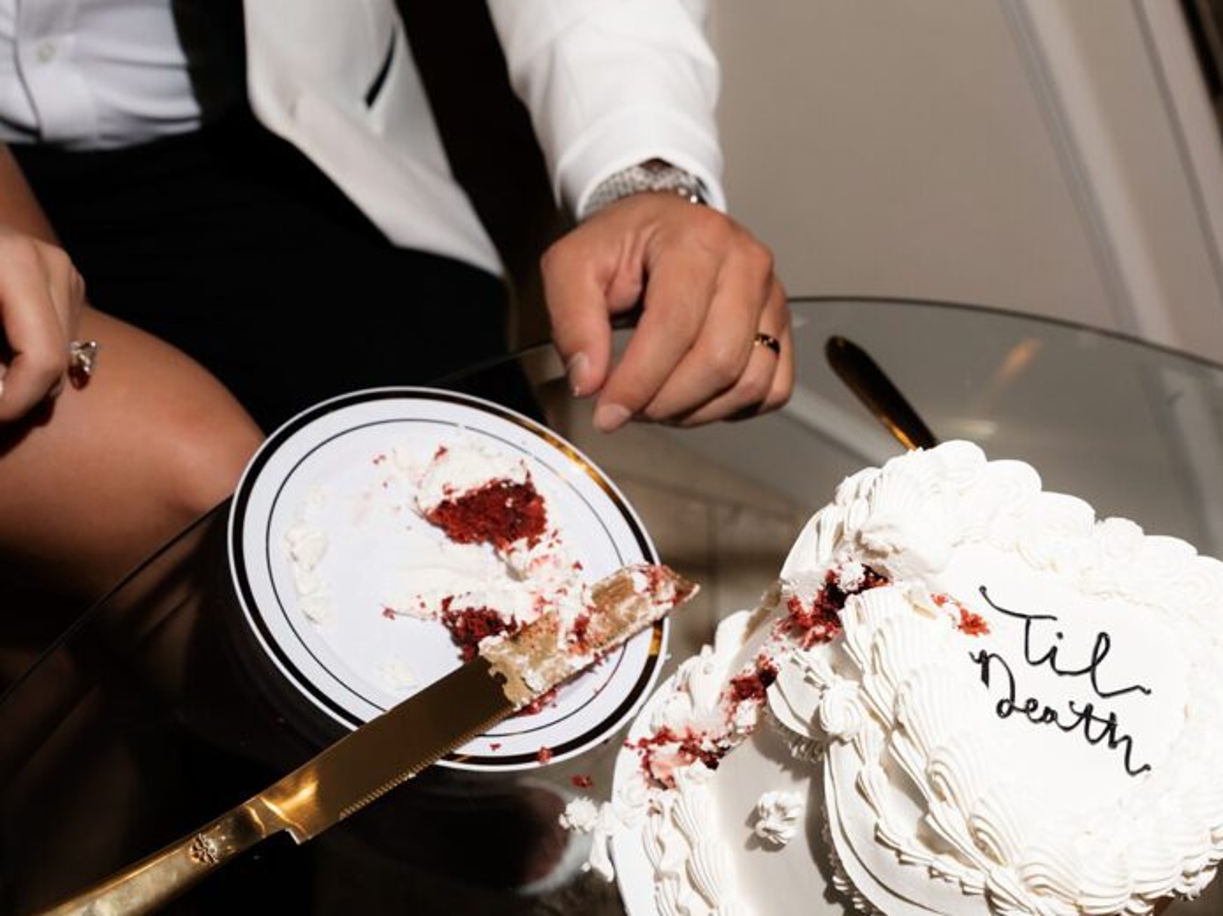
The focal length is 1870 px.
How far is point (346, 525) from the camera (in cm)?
70.1
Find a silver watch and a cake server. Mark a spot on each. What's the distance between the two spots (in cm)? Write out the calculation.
Silver watch: at (645, 184), depth ≈ 89.8 cm
Cake server: at (289, 809), depth ≈ 64.5 cm
Offset across the image ≈ 30.3 cm
Depth offset = 89.8 − 64.5 = 25.3 cm
Distance = √(offset across the image² + depth offset²) = √(30.3² + 25.3²) = 39.5 cm
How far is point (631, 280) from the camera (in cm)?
85.3
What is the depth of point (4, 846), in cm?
68.9
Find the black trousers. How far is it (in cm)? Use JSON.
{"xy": [263, 266], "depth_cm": 94.5}
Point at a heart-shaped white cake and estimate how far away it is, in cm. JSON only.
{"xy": [947, 767], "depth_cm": 53.8}
